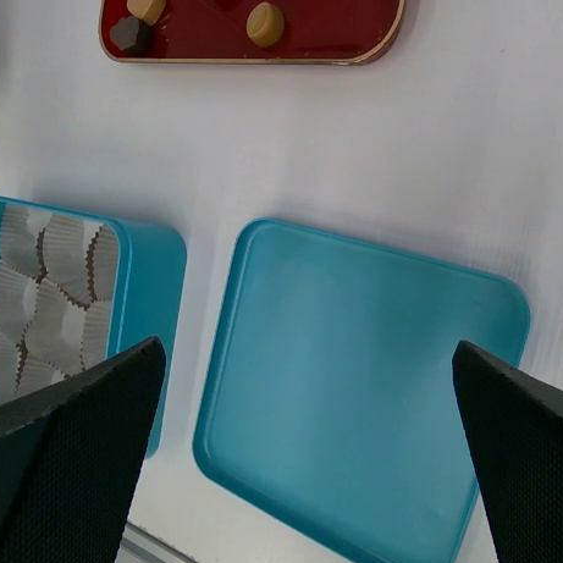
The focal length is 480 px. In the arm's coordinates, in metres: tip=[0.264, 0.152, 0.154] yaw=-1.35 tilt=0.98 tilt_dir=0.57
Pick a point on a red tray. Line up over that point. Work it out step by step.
Red tray: at (196, 31)
Where the gripper would land: (420, 330)
Error right in the picture: about -0.159 m
Error up in the picture: about 0.209 m
Picture right, in the arm's axes = (cos(yaw), sin(yaw)) = (cos(-1.35), sin(-1.35)) = (0.219, -0.976)
Picture up, in the arm's axes = (-sin(yaw), cos(yaw)) = (0.976, 0.219)
Move = error right * picture right + error up * picture up = -0.159 * (0.219, -0.976) + 0.209 * (0.976, 0.219) = (0.169, 0.201) m
Goal = tip + move = (0.264, 0.152) + (0.169, 0.201) = (0.433, 0.353) m
Length of the move = sqrt(0.169^2 + 0.201^2) = 0.263 m
Lined up before moving (within 0.02 m)? 0.263 >= 0.02, so no
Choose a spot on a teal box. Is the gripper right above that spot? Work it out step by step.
Teal box: at (152, 250)
Where the gripper would land: (420, 330)
Error right in the picture: about -0.171 m
Error up in the picture: about 0.050 m
Picture right, in the arm's axes = (cos(yaw), sin(yaw)) = (cos(-1.35), sin(-1.35)) = (0.219, -0.976)
Picture up, in the arm's axes = (-sin(yaw), cos(yaw)) = (0.976, 0.219)
Move = error right * picture right + error up * picture up = -0.171 * (0.219, -0.976) + 0.050 * (0.976, 0.219) = (0.011, 0.178) m
Goal = tip + move = (0.264, 0.152) + (0.011, 0.178) = (0.275, 0.330) m
Length of the move = sqrt(0.011^2 + 0.178^2) = 0.178 m
Lined up (within 0.02 m)? 0.178 >= 0.02, so no
